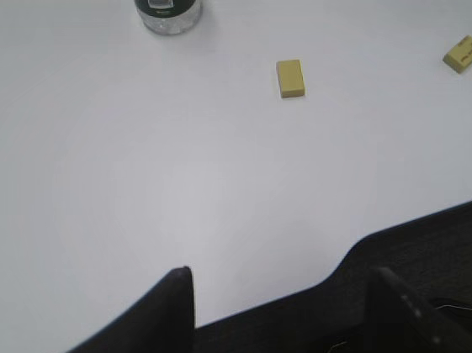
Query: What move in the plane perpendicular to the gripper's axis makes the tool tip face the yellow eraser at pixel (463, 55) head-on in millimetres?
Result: right by 174mm / up by 49mm
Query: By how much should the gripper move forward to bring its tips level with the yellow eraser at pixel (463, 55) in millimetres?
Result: approx. 303mm
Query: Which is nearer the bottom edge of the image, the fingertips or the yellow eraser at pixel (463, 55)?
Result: the fingertips
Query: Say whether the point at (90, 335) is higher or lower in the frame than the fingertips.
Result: lower
